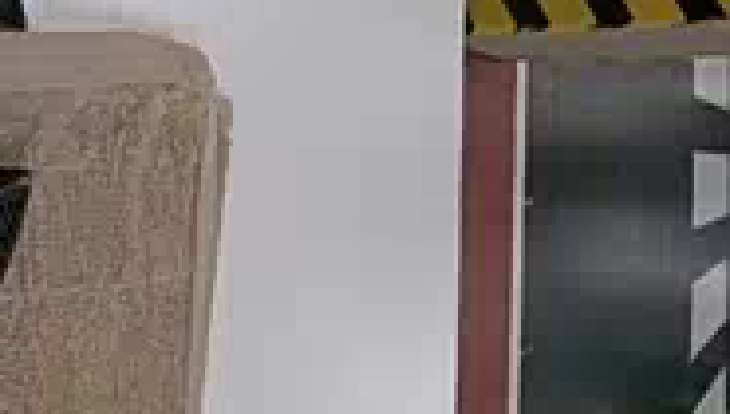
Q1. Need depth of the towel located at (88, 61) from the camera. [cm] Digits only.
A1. 21

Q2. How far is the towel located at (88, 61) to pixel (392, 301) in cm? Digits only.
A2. 20

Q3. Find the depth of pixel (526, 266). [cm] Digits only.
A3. 331

